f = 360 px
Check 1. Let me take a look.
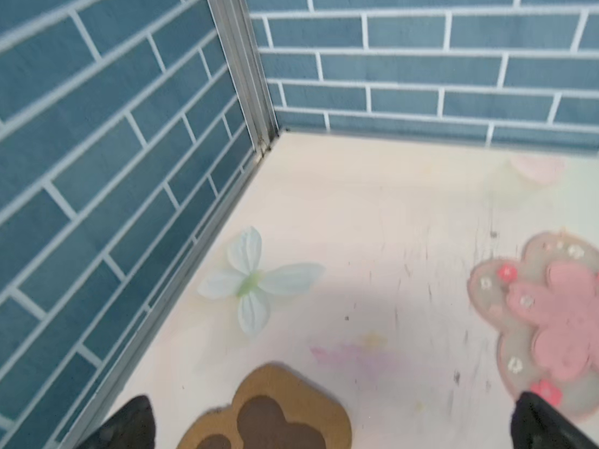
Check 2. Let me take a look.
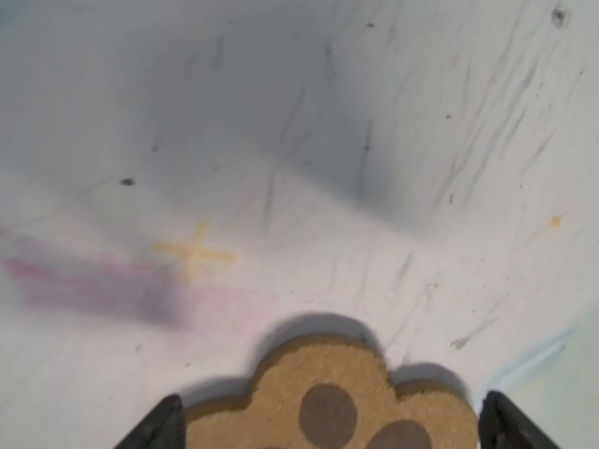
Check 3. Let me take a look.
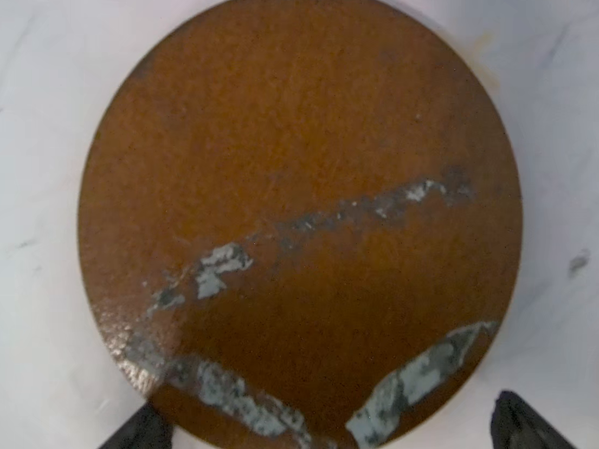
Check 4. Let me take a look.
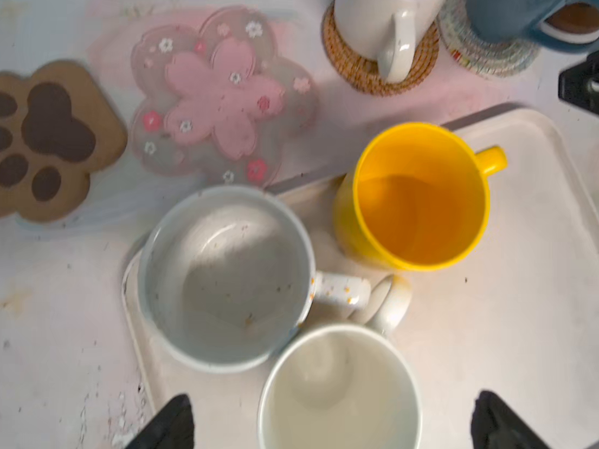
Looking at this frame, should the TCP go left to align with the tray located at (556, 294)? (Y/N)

N.

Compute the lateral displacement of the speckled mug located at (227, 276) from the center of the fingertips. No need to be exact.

Laterally, the speckled mug located at (227, 276) lies away from the gripper tips by 80 millimeters left.

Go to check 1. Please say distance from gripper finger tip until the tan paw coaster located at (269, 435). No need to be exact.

The tan paw coaster located at (269, 435) sits 193 millimeters from the gripper's fingertips.

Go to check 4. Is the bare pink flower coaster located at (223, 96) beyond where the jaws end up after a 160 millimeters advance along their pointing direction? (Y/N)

Y.

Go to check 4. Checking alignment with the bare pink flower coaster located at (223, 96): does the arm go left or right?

With respect to the fingers, the bare pink flower coaster located at (223, 96) is located on the left.

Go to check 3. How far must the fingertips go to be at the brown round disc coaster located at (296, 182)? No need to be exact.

Measured from the fingertips, the brown round disc coaster located at (296, 182) is 53 millimeters away.

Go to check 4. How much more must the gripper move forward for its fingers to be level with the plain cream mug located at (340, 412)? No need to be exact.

The forward offset of the plain cream mug located at (340, 412) from the gripper's fingertips along the gripper's axis is 96 millimeters.

